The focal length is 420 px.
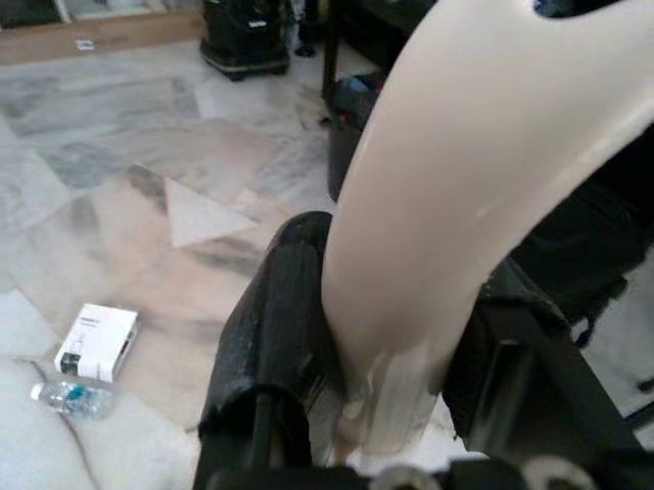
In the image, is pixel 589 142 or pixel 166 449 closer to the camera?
pixel 589 142

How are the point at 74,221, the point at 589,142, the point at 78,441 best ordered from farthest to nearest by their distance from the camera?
1. the point at 74,221
2. the point at 78,441
3. the point at 589,142

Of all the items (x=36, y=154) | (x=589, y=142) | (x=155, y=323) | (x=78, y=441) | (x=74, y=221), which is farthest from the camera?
(x=36, y=154)

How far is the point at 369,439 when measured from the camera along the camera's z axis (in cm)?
8.0

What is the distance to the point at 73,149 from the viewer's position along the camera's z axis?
1147mm

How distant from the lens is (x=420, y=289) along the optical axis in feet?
0.27

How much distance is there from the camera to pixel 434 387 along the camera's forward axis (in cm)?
7.8

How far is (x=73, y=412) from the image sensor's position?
690 mm

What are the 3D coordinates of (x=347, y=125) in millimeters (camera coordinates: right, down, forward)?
(45, -247, 901)

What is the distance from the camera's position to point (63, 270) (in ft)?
2.92

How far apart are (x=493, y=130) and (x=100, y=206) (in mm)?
1115

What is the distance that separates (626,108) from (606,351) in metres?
1.01

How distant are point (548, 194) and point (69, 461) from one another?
82.1 centimetres

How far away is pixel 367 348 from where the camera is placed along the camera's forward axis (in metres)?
0.07

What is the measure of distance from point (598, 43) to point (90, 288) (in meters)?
0.98

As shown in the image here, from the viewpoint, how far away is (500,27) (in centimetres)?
6.5

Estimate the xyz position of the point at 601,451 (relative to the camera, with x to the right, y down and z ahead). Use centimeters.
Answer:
(5.0, 3.9, 7.5)

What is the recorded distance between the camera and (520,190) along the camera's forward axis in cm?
7.2

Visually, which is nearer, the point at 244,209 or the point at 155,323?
the point at 155,323

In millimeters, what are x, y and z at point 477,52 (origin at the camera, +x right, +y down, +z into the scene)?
(25, -30, 67)

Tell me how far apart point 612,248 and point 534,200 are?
0.90 metres
